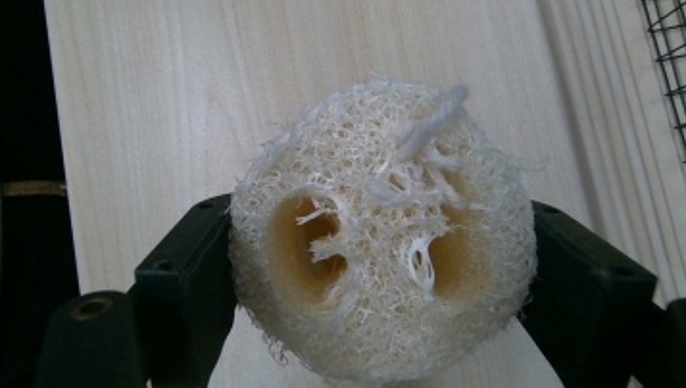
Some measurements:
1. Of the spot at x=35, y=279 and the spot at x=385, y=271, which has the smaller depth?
That would be the spot at x=385, y=271.
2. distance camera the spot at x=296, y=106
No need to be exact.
Approximately 17 cm.
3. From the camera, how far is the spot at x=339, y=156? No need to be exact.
Maybe 7 cm.
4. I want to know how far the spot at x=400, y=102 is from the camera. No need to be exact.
7 cm or so.
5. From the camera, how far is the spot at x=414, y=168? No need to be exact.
Roughly 7 cm.
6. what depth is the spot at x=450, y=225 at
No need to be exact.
I'd say 7 cm.
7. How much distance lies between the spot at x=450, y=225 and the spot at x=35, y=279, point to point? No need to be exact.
approx 31 cm
